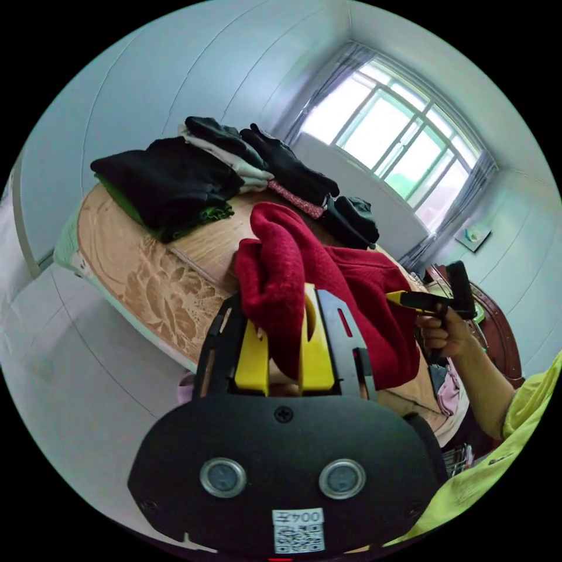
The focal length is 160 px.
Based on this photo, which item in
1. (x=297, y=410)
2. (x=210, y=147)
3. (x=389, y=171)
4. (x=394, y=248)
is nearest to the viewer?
(x=297, y=410)

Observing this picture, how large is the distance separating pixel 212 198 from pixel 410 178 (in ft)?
11.229

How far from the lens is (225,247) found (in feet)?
1.361

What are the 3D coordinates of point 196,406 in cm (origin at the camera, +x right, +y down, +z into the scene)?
(-3.2, 4.4, 4.5)

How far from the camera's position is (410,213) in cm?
232.0

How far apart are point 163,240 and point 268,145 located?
0.854 metres

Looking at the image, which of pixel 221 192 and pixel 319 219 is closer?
pixel 221 192

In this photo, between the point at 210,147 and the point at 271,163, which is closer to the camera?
the point at 210,147

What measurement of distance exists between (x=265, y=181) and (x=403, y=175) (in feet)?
9.498

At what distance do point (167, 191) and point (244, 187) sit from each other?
48.9cm

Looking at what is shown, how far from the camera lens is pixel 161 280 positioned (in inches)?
12.14

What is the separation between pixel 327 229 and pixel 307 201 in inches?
8.81

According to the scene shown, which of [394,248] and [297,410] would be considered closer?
[297,410]

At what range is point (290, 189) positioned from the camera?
0.908 meters

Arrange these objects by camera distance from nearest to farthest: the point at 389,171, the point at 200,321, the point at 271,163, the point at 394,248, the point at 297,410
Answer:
the point at 297,410 < the point at 200,321 < the point at 271,163 < the point at 389,171 < the point at 394,248

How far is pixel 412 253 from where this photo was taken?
8.623ft

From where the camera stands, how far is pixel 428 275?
2.186 m

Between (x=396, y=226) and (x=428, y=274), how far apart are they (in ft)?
3.446

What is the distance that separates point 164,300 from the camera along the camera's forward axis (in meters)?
0.314

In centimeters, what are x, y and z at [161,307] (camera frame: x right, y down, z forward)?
(-28.2, 4.9, 31.8)

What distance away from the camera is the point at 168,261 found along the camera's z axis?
0.314 meters

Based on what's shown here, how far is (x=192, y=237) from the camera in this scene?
376mm

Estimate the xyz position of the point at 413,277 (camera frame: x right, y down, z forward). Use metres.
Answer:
(2.002, -0.139, 2.077)
